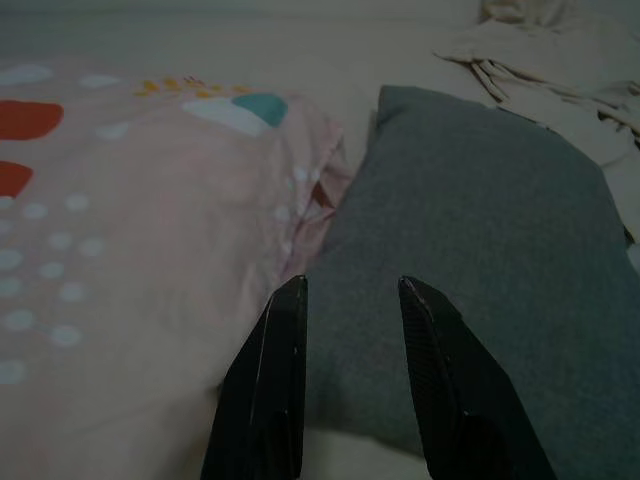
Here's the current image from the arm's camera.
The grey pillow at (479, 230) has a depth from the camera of twenty-nine centimetres.
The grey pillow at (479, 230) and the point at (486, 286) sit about five centimetres from each other.
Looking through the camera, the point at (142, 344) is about twenty-three centimetres away.
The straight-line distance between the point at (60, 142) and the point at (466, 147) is thirty-three centimetres.
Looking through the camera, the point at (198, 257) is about twenty-seven centimetres away.
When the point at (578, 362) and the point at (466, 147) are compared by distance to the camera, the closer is the point at (578, 362).
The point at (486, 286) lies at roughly twenty-six centimetres from the camera.
